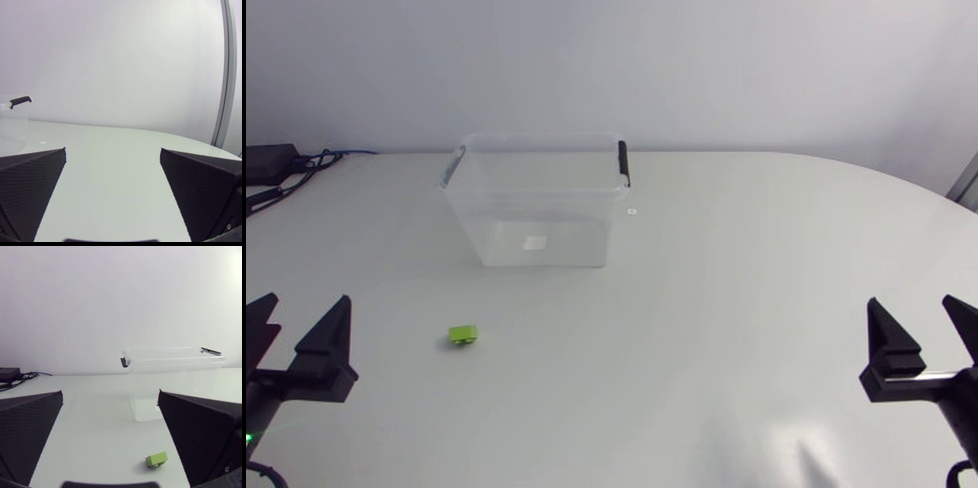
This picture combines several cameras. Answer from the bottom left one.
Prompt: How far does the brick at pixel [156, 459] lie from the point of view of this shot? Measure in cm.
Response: 23.0 centimeters

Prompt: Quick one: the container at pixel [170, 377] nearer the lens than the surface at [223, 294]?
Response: yes

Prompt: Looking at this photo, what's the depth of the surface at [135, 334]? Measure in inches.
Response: 30.1 inches

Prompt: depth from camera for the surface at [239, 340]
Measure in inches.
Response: 32.7 inches

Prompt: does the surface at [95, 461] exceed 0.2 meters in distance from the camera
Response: yes

